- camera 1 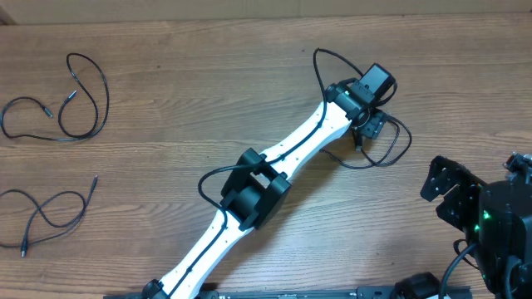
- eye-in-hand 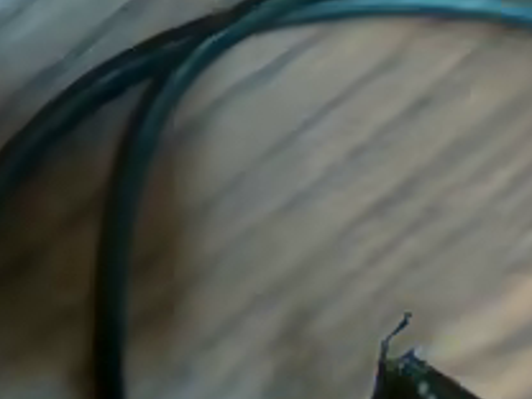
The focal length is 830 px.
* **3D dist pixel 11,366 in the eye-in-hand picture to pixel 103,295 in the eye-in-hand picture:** 0.6 inches.
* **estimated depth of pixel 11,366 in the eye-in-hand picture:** 4.6 inches.
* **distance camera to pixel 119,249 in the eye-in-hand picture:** 4.7 inches.
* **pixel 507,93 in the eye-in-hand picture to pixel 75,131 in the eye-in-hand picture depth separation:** 0.9 inches.
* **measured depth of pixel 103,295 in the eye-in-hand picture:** 4.7 inches.
